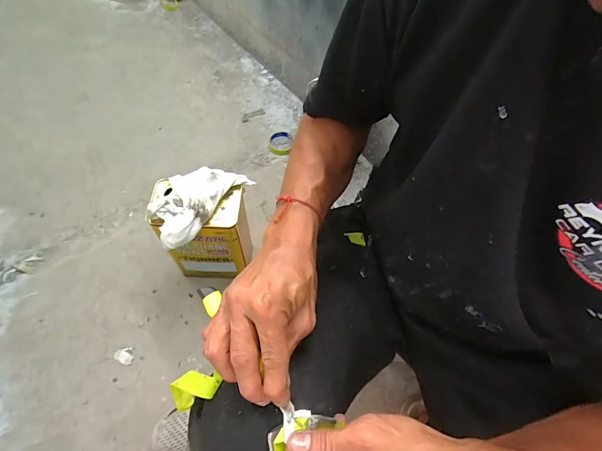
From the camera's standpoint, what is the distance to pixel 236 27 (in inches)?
47.23

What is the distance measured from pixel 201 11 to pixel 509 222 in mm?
1533

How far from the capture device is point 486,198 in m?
0.237

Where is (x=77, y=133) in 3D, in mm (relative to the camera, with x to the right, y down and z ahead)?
(-700, -288, 1058)

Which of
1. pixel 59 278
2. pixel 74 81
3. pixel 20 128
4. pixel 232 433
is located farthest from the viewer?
pixel 74 81

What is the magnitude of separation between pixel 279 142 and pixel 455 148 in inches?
34.20

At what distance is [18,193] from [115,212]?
29.7cm

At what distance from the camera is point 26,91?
115.9cm

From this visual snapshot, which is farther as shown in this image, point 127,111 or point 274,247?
point 127,111

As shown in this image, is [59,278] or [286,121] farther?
[286,121]

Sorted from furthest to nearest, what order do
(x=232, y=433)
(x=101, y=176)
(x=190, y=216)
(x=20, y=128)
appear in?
(x=20, y=128)
(x=101, y=176)
(x=190, y=216)
(x=232, y=433)

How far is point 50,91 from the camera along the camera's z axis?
1161mm

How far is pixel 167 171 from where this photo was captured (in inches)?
39.52

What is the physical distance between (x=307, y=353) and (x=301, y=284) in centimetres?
6.7

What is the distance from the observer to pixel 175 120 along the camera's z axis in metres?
1.127

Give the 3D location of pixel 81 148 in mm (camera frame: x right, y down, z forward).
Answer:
(-670, -235, 1032)

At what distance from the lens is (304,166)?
1.178ft

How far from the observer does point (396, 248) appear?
0.344 meters

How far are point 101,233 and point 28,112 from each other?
1.899 feet

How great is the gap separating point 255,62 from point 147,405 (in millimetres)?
1132

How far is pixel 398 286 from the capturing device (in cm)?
37.9

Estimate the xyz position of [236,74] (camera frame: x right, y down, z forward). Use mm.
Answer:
(-237, -560, 1246)

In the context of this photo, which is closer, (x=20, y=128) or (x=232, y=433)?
(x=232, y=433)
